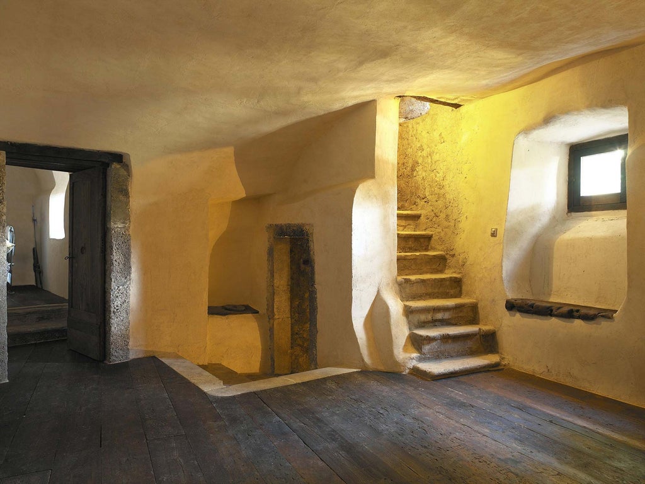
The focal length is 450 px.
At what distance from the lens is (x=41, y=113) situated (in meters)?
3.28

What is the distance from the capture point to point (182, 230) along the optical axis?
4.44 meters

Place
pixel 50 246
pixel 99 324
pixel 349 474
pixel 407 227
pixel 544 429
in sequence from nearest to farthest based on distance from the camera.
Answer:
pixel 349 474 → pixel 544 429 → pixel 99 324 → pixel 407 227 → pixel 50 246

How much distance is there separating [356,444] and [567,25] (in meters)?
2.56

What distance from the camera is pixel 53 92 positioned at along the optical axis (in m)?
3.04

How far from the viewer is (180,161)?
4191mm

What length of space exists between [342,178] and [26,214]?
6.84 m

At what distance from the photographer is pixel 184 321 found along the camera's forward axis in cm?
447

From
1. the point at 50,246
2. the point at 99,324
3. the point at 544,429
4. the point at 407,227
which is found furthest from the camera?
the point at 50,246

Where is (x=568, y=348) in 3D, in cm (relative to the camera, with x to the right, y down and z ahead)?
(180, 78, 327)

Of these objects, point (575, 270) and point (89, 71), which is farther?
point (575, 270)

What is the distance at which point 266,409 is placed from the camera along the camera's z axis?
9.29 ft

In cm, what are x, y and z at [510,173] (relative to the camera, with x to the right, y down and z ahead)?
(158, -57, 375)

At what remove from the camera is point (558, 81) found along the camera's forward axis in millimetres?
3350

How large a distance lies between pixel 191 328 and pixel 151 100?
2.26 metres

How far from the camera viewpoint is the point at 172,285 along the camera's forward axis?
4.39 metres

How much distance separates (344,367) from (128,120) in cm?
268

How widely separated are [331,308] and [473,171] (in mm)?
1834

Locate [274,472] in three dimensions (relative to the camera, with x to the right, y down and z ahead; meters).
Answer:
(-0.22, 1.07, 2.07)

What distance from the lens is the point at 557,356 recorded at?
335 cm

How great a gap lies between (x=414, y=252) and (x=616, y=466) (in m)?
2.62

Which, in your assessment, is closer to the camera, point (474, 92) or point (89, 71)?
point (89, 71)

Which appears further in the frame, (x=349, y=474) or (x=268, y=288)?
(x=268, y=288)
